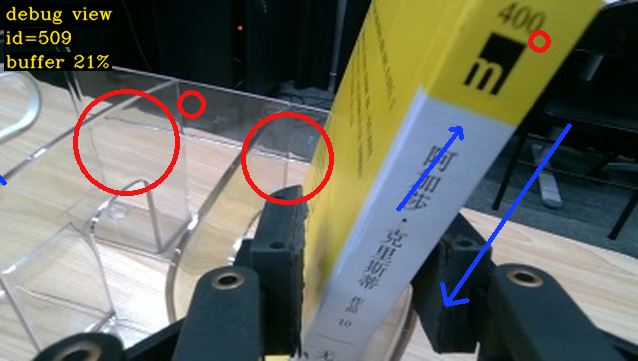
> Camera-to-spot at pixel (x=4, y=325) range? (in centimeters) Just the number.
22.8
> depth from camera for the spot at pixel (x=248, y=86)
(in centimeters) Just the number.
160.3
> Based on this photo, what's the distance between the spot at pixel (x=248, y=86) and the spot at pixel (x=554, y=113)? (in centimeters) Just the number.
117.2
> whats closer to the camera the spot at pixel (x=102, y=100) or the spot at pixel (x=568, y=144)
spot at pixel (x=102, y=100)
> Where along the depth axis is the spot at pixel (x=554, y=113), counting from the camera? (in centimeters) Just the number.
134.9
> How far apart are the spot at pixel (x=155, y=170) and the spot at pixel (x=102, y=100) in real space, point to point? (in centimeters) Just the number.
6.5
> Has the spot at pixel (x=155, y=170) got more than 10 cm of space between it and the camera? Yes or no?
yes
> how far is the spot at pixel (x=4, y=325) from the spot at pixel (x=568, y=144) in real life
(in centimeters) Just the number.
214.9
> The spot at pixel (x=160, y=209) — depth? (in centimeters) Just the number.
26.6
